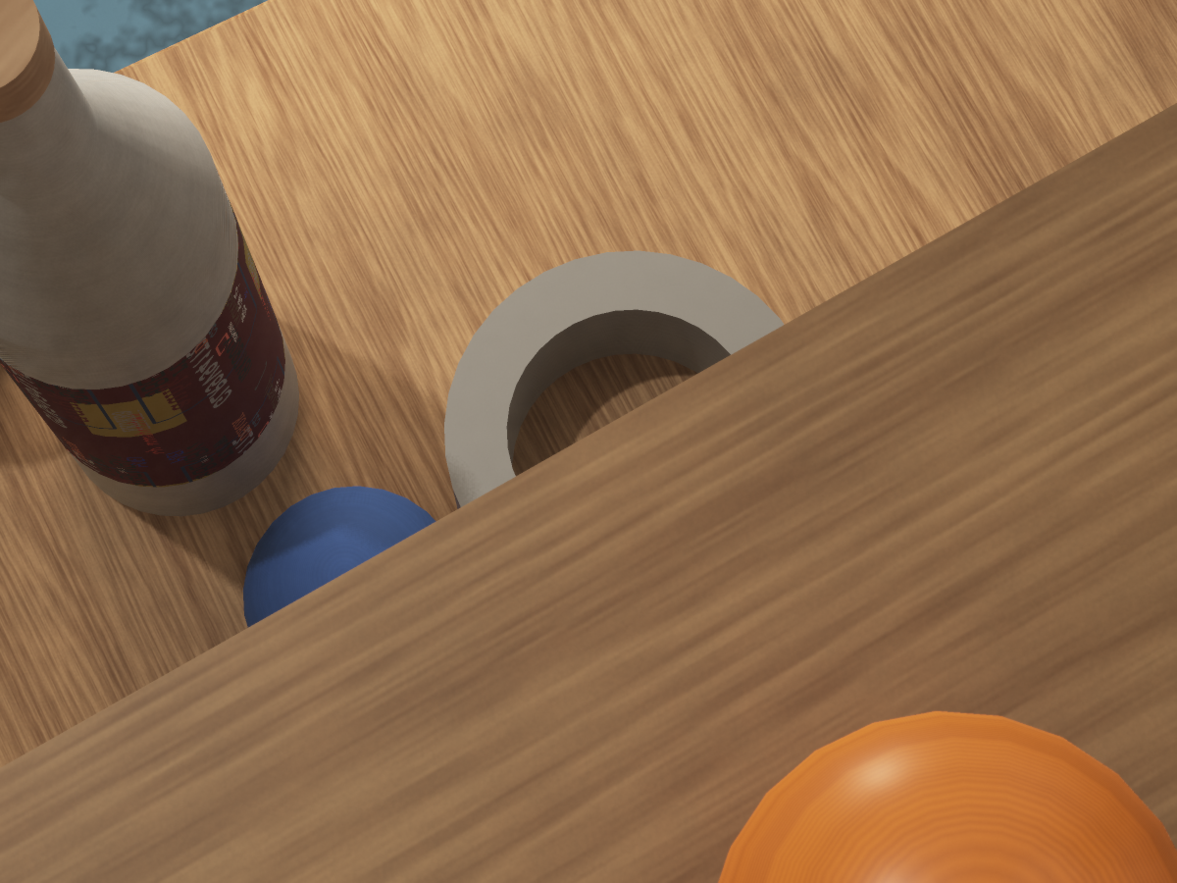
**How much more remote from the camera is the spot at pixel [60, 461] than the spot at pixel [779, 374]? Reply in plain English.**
43.7 centimeters farther.

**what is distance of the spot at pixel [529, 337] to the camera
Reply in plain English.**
The spot at pixel [529, 337] sits about 83.8 centimeters away.

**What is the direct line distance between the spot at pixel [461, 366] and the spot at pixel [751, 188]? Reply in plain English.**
~12.7 centimeters

